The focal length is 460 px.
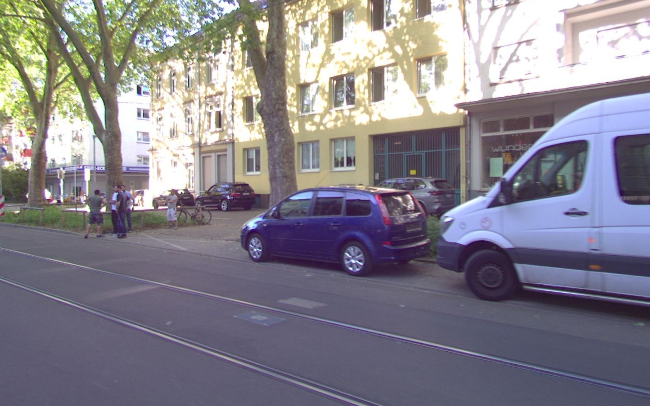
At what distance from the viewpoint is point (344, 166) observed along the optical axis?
1059 inches

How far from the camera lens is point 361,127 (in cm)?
2416

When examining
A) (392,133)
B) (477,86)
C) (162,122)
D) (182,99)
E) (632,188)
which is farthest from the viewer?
(162,122)

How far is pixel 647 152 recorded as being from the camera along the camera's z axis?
5.29 meters

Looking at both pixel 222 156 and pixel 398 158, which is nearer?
pixel 398 158

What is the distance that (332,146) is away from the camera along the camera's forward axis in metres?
25.8

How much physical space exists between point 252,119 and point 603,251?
27904 mm

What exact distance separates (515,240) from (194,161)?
31533 mm

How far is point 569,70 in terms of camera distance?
17342 mm

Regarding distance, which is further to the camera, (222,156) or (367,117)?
(222,156)

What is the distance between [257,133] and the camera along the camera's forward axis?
29.7m

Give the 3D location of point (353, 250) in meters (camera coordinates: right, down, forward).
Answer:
(0.50, 0.82, 8.16)

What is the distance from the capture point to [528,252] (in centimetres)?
610

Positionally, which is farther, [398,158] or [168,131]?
[168,131]

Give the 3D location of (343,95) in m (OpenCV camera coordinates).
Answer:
(1.09, -6.10, 26.61)

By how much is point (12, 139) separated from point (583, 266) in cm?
8104

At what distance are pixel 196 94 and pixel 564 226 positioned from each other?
32.3 m

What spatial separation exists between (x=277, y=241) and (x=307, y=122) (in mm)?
18014

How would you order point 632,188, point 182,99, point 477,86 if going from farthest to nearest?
1. point 182,99
2. point 477,86
3. point 632,188

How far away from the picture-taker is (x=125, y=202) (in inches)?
605

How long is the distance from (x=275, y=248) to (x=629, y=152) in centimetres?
627

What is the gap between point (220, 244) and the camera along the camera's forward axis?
1286cm

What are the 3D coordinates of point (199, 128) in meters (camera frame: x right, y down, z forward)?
(-9.57, -5.50, 34.28)
